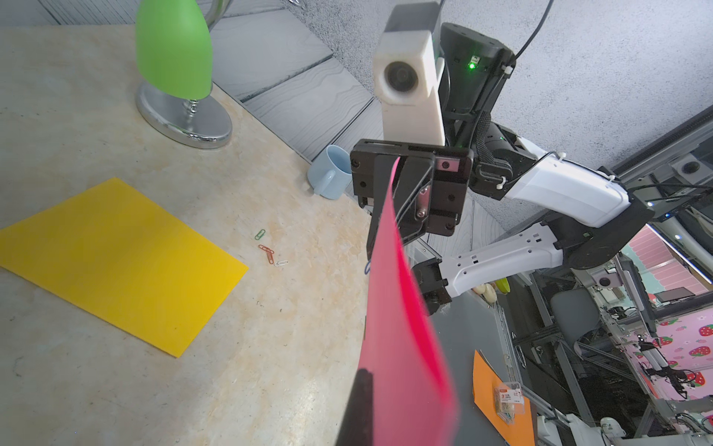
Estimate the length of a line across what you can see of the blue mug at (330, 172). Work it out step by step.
Actual size: about 12.7 cm
Edges: (316, 194), (345, 150)
Size in the image = sqrt((345 - 316)^2 + (194 - 150)^2) = 53 px
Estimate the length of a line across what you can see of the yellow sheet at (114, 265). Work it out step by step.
Actual size: about 15.1 cm
Edges: (90, 313), (149, 200)
Size in the image = sqrt((149 - 90)^2 + (313 - 200)^2) = 127 px
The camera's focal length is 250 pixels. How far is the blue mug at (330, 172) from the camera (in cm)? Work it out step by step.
Depth = focal length * actual size / size in the image = 250 * 12.7 / 53 = 59.9 cm
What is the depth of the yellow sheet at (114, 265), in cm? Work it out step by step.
Depth = focal length * actual size / size in the image = 250 * 15.1 / 127 = 29.7 cm
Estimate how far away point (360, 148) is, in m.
0.199
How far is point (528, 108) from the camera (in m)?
0.576
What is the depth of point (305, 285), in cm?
45.2
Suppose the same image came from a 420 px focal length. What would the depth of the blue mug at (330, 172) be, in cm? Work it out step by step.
Depth = focal length * actual size / size in the image = 420 * 12.7 / 53 = 100.6 cm
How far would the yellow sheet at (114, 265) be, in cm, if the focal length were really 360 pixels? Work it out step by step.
Depth = focal length * actual size / size in the image = 360 * 15.1 / 127 = 42.8 cm
